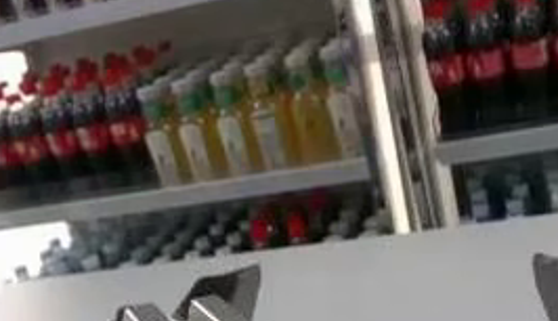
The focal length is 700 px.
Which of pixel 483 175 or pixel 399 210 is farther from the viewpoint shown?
pixel 483 175

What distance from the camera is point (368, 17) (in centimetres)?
103.7

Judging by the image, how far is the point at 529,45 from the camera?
3.538 ft

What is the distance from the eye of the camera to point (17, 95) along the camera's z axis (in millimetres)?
1465

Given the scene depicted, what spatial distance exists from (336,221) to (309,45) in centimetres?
34.2

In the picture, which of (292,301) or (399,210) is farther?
(399,210)

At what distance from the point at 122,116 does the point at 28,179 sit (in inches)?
10.44

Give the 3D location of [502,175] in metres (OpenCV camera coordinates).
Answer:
(0.441, 0.029, 1.326)

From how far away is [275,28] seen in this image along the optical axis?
154.0 cm

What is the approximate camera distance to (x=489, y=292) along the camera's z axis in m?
0.522

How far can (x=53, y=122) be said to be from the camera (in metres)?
1.414

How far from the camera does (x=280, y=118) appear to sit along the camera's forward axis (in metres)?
1.263

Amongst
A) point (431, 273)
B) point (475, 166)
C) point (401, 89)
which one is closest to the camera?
point (431, 273)

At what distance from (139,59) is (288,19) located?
0.324 metres

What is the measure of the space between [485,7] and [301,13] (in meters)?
0.506

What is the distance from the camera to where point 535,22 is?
1.072m

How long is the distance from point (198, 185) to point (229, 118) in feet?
0.459

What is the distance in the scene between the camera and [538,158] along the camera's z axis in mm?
1296

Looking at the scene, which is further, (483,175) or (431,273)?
(483,175)

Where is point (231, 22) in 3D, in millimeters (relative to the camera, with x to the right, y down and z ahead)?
(-99, -308, 1564)

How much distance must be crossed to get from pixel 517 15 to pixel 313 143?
42.0cm

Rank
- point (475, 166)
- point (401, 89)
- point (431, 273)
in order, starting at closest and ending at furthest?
1. point (431, 273)
2. point (401, 89)
3. point (475, 166)

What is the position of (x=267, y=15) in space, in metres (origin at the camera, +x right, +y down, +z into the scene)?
(-0.021, -0.318, 1.536)
